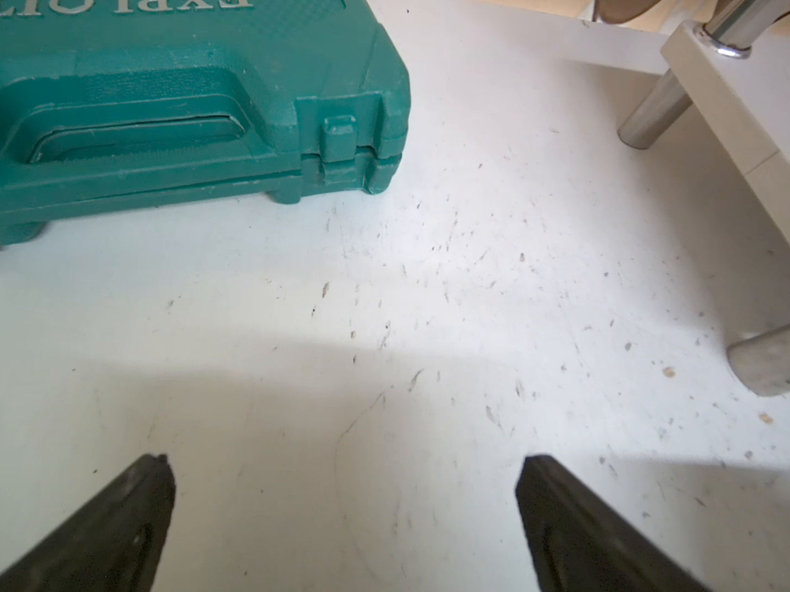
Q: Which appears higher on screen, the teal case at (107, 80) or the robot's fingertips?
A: The teal case at (107, 80) is higher in the photo.
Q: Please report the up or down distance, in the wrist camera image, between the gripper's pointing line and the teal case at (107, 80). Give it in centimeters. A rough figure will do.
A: Roughly 8 centimetres up.
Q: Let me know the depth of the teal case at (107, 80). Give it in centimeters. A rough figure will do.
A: It's roughly 15 centimetres from the lens.
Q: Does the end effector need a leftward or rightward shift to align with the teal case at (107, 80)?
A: I'm going with left.
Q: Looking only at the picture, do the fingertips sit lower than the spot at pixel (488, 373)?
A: Yes.
